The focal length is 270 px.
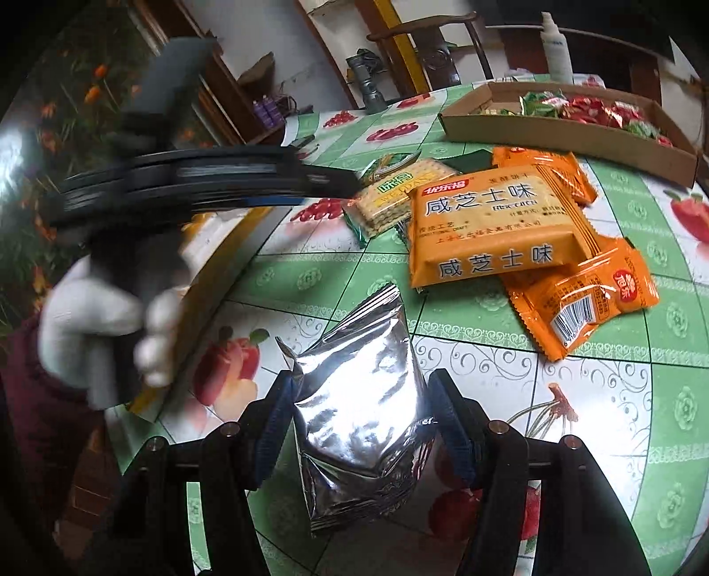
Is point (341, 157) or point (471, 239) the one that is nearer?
point (471, 239)

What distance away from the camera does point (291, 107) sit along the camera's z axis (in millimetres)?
1400

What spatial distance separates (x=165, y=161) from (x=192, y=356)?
197 mm

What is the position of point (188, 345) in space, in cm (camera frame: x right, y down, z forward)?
(-16.4, 3.9, 21.9)

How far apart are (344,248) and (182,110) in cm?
15.9

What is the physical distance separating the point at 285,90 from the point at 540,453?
2.10 meters

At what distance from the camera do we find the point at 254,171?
9.5 centimetres

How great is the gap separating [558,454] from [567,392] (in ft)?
0.16

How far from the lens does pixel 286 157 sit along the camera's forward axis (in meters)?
0.10

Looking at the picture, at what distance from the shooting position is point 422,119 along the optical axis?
36.3 centimetres

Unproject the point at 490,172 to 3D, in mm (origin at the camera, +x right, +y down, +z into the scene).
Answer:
(75, -77, 133)

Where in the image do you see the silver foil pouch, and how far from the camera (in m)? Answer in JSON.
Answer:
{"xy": [359, 412], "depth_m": 0.103}

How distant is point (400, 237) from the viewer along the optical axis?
7.76 inches

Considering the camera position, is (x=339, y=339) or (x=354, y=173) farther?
(x=354, y=173)

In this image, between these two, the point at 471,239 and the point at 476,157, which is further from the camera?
the point at 476,157

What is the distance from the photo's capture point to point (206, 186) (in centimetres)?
8.4

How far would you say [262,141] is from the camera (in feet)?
4.17

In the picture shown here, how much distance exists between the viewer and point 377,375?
11.3 centimetres
